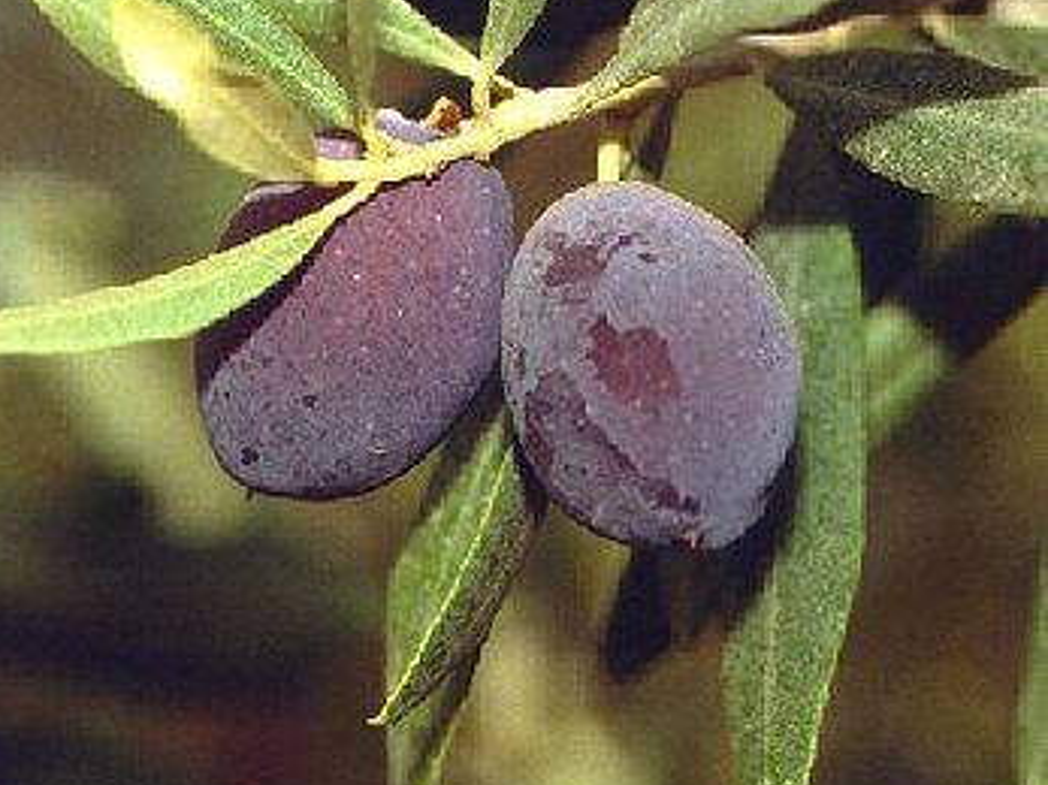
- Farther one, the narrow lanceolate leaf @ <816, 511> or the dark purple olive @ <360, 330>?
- The narrow lanceolate leaf is farther.
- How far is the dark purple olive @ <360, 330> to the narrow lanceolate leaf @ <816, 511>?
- Around 4cm.
